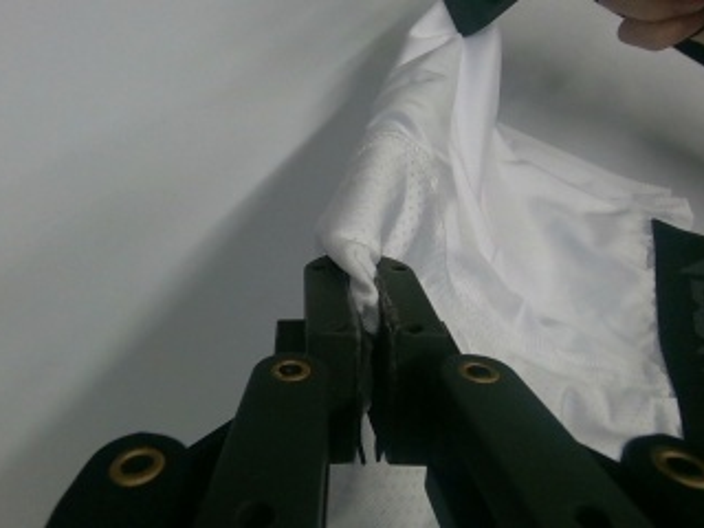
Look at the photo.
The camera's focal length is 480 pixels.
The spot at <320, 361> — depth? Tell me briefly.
Approximately 0.074m.
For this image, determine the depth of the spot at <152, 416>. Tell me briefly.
Depth: 0.147m.
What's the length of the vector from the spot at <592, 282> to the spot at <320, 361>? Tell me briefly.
My estimate is 0.208m.
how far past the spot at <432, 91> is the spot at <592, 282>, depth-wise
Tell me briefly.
Around 0.047m deeper.
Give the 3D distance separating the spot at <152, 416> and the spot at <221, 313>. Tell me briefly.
That's roughly 0.041m.
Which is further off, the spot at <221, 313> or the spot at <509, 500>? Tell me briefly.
I think the spot at <221, 313>.
